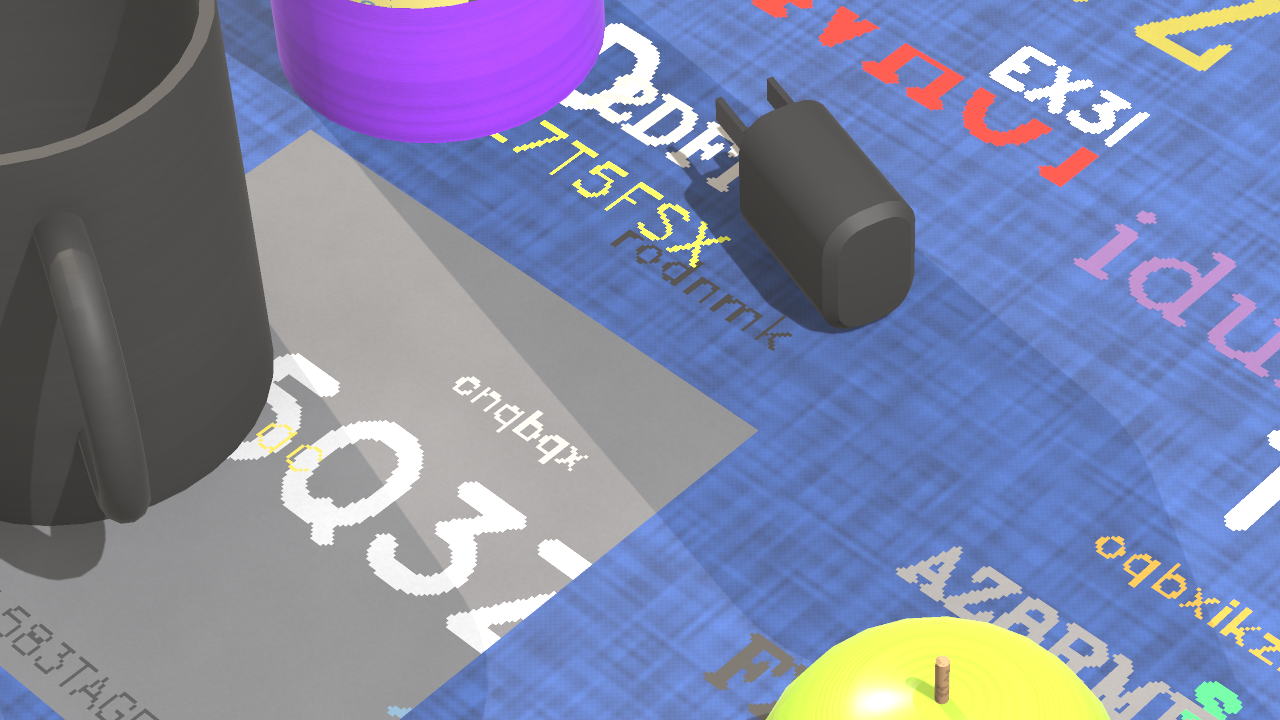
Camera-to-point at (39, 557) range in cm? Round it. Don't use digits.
seventy-six centimetres
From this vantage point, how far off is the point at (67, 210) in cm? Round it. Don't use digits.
seventy centimetres
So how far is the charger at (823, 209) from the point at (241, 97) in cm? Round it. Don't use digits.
fifteen centimetres
